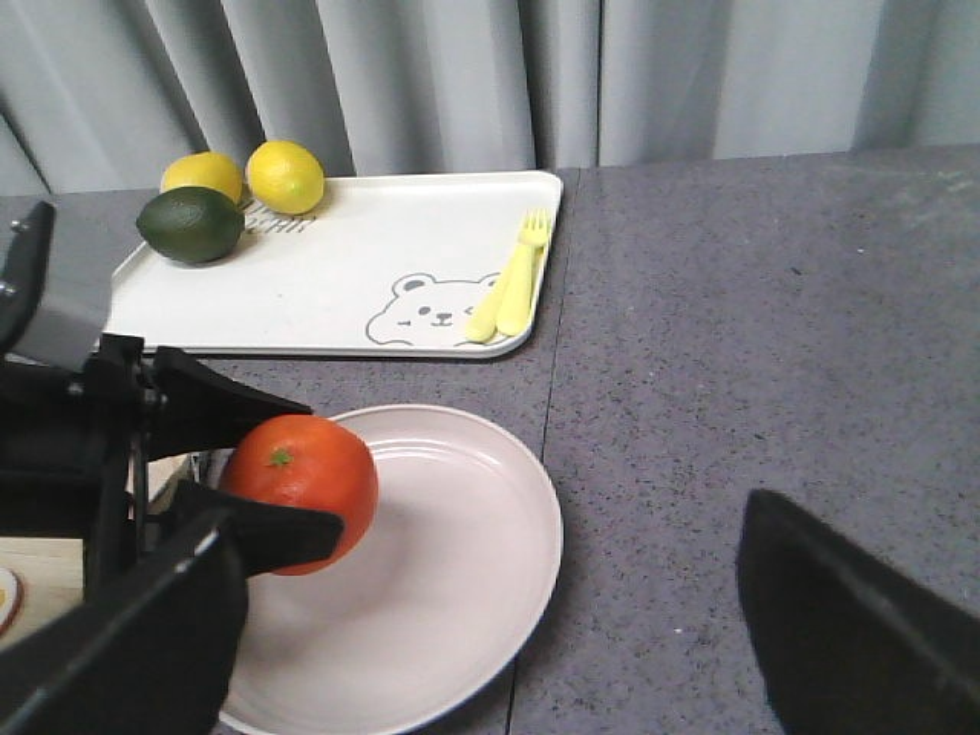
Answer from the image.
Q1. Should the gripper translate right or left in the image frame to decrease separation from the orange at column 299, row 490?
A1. left

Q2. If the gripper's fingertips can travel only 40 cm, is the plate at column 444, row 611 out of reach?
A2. Nope

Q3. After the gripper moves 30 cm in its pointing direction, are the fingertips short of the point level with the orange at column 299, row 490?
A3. Nope

